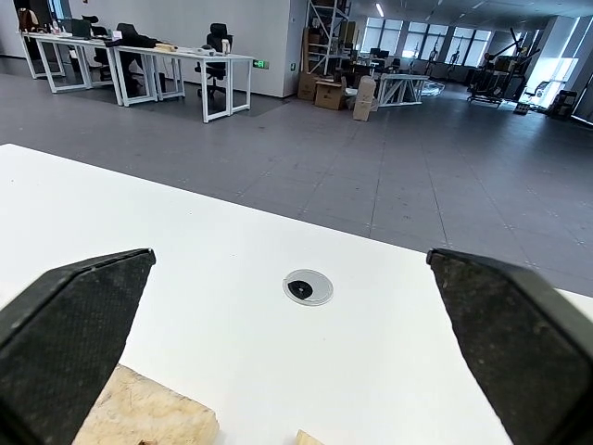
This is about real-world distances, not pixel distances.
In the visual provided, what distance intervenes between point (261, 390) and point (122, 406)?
3.73 inches

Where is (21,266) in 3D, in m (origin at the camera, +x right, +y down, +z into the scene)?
(-0.293, 0.028, 0.302)

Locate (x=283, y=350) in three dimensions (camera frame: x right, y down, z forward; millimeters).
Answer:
(-8, 99, 252)

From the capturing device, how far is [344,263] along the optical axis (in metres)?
0.359

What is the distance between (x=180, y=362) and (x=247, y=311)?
0.076m

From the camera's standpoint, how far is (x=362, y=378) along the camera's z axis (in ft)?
0.783

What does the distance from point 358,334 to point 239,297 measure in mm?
126

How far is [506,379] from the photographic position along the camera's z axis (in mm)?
61

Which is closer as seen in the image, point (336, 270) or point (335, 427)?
point (335, 427)

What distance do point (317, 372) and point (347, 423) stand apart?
0.140ft

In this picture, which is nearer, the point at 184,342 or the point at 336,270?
the point at 184,342

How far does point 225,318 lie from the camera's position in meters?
0.274

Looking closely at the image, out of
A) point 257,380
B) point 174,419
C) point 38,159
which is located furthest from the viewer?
point 38,159

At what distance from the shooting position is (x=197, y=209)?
16.96 inches

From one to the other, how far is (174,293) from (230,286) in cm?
5.7

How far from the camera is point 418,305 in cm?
31.2

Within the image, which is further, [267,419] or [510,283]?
[267,419]

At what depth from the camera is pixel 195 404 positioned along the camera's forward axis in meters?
0.185

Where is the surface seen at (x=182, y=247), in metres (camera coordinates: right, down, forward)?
(-0.140, 0.008, 0.356)

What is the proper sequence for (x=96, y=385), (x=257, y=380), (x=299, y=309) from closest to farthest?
(x=96, y=385), (x=257, y=380), (x=299, y=309)

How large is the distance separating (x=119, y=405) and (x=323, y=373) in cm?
14.9

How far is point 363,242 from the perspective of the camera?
1.319 feet

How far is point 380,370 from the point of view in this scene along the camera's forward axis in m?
0.246
